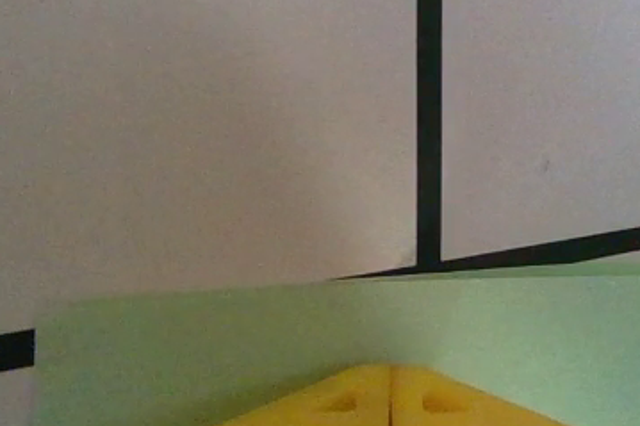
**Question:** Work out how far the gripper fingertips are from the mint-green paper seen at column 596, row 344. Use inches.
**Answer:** 1.5 in

